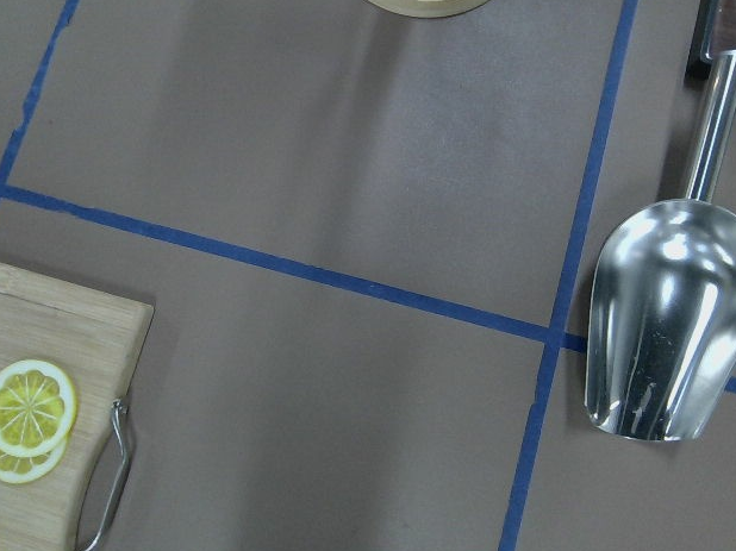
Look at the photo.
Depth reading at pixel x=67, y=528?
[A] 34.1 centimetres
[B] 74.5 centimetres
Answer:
A
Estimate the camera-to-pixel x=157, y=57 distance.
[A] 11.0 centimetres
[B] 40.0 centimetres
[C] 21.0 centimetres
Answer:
B
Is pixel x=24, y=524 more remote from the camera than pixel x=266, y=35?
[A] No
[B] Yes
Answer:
A
